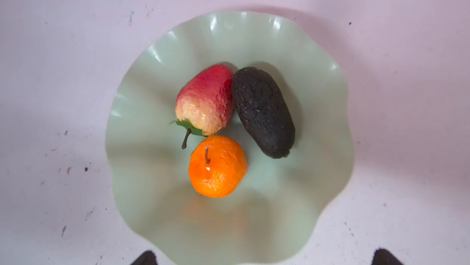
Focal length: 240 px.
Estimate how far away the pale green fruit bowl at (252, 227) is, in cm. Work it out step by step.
Real size ≈ 22.4 cm
Opposite edges: (208, 14), (251, 262)
Size in pixels = √((251 - 208)² + (262 - 14)²) = 252 px
Distance from the camera = focal length × real size / size in pixels = 240 × 22.4 / 252 = 21.3 cm
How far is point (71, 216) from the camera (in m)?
0.28
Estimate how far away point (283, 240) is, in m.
0.19
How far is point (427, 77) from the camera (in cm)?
26.9
